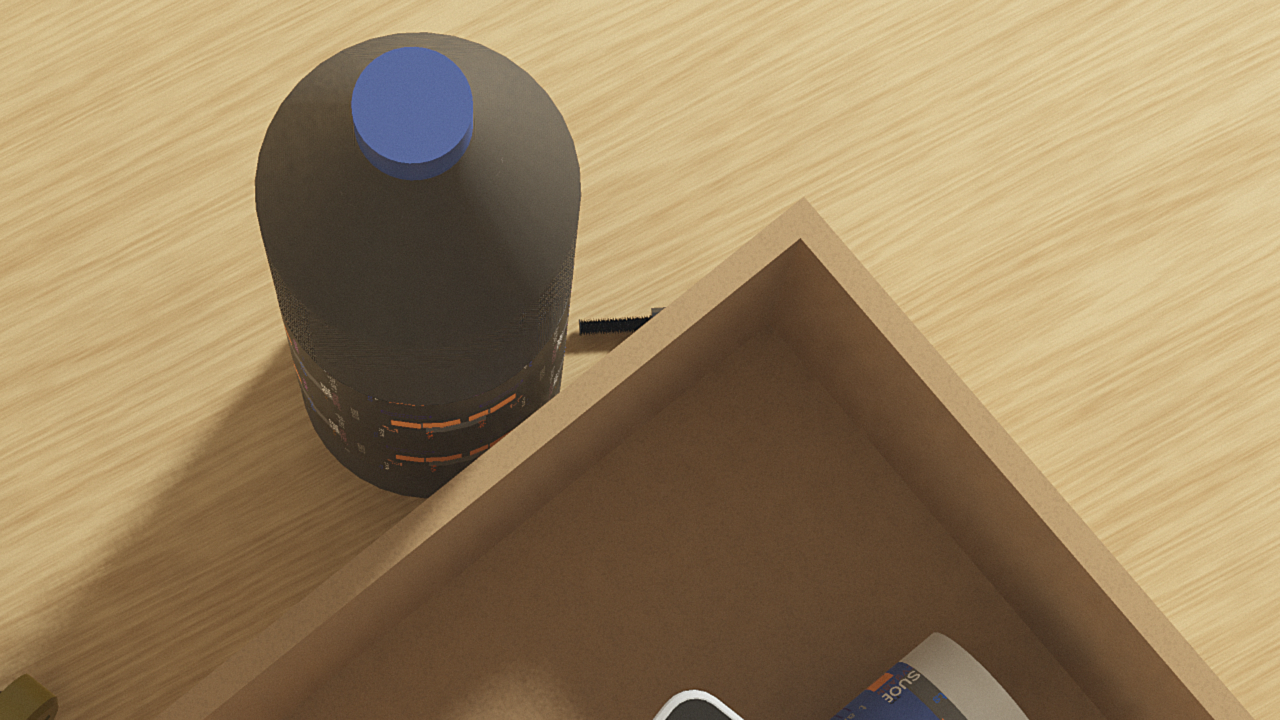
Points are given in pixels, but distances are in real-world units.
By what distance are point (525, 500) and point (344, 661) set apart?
0.265 ft

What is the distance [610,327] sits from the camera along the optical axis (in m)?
1.148

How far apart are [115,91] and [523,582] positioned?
0.718 feet

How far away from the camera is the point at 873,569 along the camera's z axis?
1.138m

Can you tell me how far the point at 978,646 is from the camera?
1134 mm

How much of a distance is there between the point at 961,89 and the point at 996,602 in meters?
0.179

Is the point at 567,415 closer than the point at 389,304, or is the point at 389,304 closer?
the point at 389,304

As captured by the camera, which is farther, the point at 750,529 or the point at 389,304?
the point at 750,529

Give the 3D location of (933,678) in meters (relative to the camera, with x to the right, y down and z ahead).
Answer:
(0.092, 0.100, 1.076)

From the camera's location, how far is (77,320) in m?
1.147

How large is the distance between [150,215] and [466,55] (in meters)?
0.274

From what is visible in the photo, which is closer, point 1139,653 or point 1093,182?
point 1139,653

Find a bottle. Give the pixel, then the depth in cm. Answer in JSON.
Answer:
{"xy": [420, 251], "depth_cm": 88.4}

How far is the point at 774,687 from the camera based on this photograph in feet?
3.701

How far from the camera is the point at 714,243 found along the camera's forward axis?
1163 mm

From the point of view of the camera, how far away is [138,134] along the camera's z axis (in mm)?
1162

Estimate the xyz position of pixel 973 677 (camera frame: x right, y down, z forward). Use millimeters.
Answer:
(104, 99, 1072)

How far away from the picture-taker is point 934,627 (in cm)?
113.5
